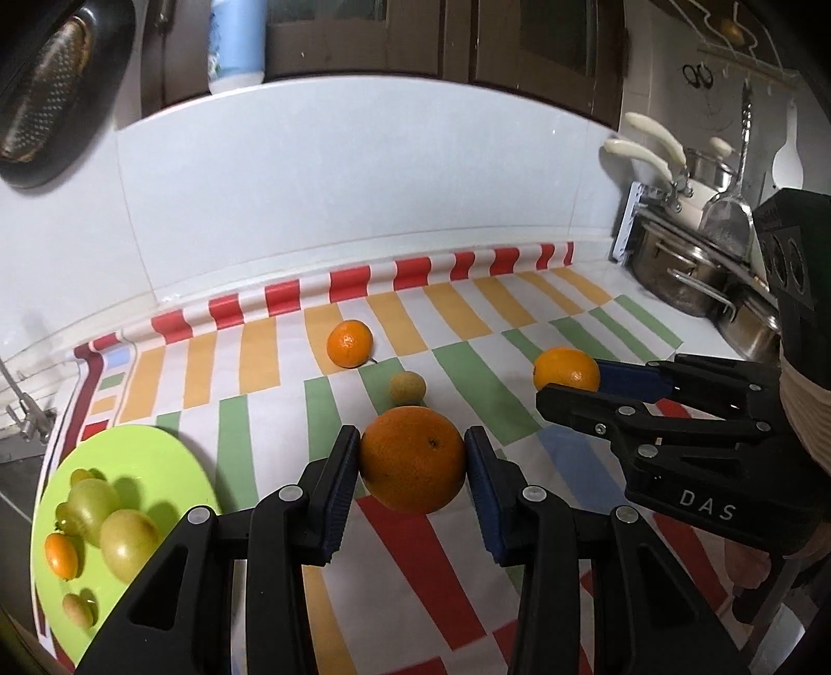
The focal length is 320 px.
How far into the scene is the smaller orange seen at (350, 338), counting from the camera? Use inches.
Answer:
Close to 10 in.
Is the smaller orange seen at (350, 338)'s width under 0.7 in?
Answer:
no
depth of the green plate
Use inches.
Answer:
Looks like 6 in.
